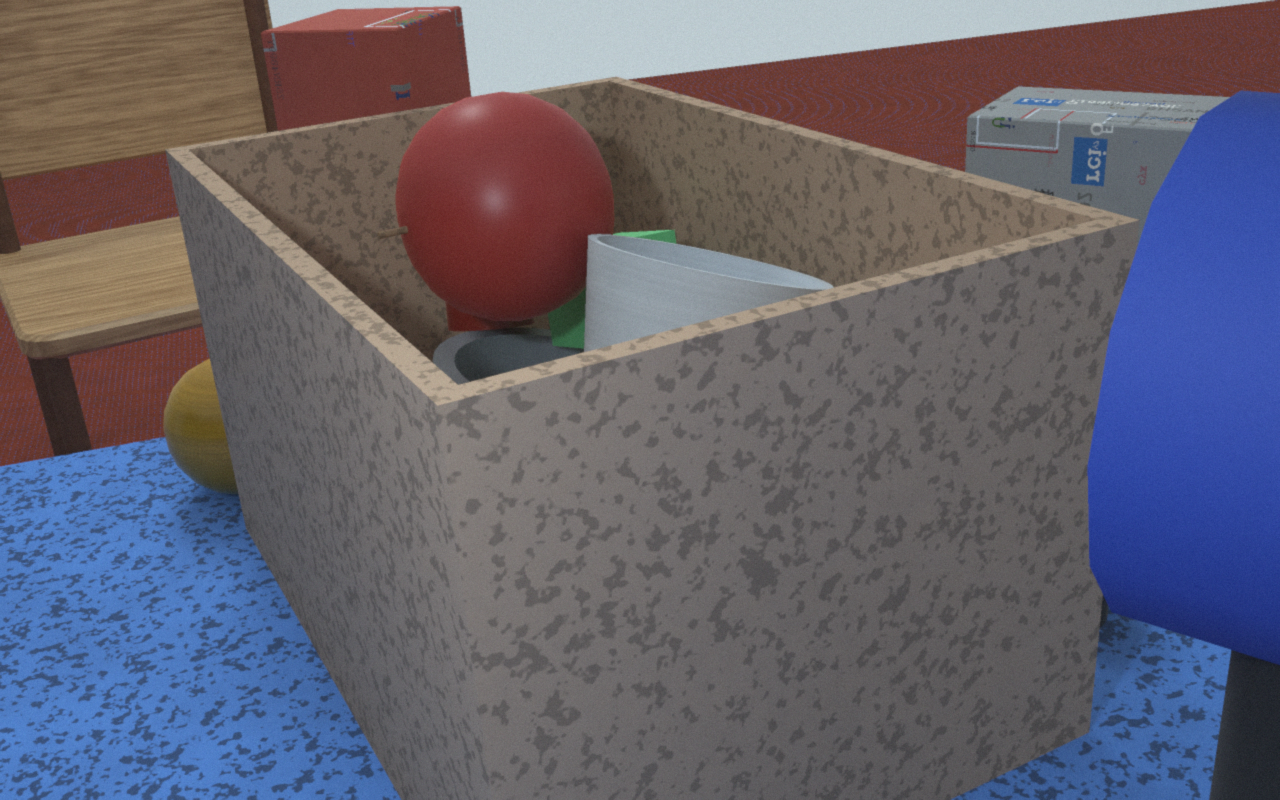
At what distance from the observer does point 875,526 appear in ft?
1.106

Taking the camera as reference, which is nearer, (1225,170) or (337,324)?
(1225,170)

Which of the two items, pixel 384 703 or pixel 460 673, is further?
pixel 384 703

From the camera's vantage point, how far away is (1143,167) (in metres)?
0.494

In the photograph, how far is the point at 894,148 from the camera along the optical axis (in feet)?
12.609

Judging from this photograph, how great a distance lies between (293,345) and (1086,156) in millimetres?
312

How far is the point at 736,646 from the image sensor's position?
0.327 metres

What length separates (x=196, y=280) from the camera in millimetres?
520

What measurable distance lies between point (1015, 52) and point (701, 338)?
525.8 centimetres

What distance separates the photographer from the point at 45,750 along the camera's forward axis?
44.1 cm

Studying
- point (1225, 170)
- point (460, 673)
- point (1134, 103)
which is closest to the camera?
point (1225, 170)

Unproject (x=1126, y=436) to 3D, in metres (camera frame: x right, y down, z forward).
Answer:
(0.067, 0.005, 0.178)

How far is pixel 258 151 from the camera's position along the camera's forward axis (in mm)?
517

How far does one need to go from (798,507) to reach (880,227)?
147 millimetres

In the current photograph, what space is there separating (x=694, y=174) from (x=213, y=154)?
7.55 inches

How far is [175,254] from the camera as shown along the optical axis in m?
1.675

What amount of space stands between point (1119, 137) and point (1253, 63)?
4.759m

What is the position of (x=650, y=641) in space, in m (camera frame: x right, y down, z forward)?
(0.003, 0.058, 0.313)

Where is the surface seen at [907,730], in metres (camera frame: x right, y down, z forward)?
(0.077, 0.095, 0.371)

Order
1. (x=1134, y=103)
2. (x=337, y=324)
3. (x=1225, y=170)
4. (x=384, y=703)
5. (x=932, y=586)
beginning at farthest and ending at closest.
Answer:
1. (x=1134, y=103)
2. (x=384, y=703)
3. (x=932, y=586)
4. (x=337, y=324)
5. (x=1225, y=170)

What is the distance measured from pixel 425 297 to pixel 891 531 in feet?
0.964

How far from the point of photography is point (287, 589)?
0.511 metres

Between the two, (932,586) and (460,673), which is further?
(932,586)
